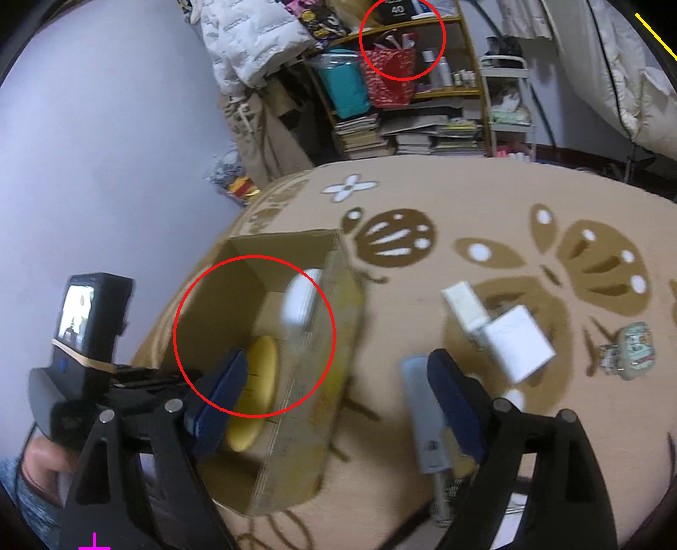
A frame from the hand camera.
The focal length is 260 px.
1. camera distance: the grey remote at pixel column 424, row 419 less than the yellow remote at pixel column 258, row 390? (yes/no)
yes
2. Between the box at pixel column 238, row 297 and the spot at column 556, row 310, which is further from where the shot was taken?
the box at pixel column 238, row 297
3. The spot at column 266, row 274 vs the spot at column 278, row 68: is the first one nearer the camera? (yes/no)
yes
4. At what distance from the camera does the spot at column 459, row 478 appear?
6.0 inches
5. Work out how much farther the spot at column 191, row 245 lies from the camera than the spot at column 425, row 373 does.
38.6 inches
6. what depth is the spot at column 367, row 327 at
11.4 inches
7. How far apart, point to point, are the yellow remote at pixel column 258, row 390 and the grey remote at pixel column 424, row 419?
7.1 inches
